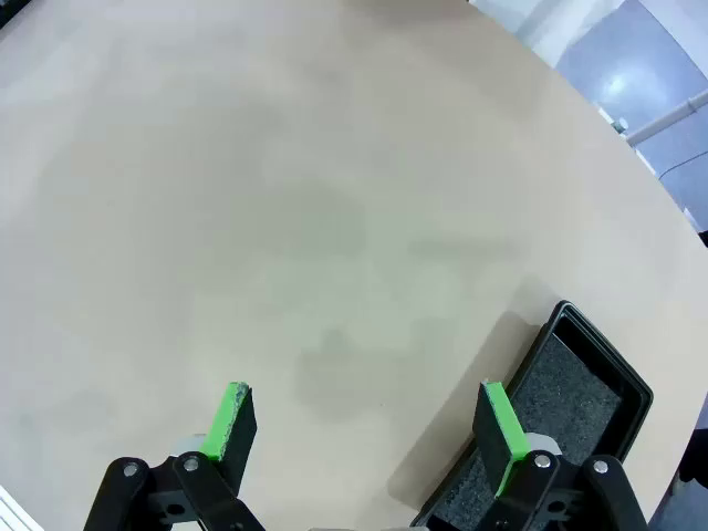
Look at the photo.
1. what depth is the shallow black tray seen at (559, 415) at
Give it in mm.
256 millimeters
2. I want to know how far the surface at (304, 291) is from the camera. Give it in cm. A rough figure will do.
26 centimeters
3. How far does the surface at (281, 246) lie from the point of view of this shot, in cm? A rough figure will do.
26 centimeters
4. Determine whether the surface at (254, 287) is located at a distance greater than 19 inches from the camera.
no
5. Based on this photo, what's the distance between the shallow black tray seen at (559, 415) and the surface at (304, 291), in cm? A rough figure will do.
21 centimeters
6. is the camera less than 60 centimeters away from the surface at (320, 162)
yes
